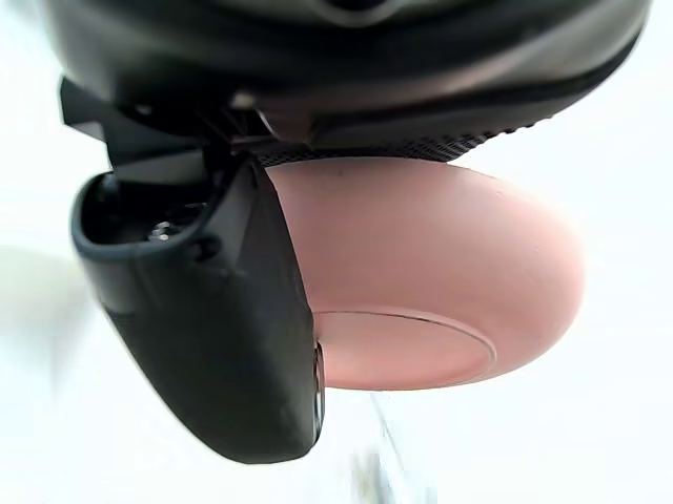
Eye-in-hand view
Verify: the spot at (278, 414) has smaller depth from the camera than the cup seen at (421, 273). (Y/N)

Y

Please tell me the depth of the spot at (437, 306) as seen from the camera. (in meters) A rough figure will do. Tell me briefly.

The spot at (437, 306) has a depth from the camera of 0.10 m.

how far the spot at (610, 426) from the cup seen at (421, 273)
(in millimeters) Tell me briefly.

The distance separating the spot at (610, 426) and the cup seen at (421, 273) is roughly 335 mm.

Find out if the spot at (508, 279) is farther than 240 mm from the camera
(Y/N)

N

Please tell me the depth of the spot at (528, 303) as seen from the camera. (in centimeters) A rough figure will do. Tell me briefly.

The estimated depth of the spot at (528, 303) from the camera is 11 cm.

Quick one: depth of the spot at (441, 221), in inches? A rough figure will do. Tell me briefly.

The distance between the lens and the spot at (441, 221) is 4 in.

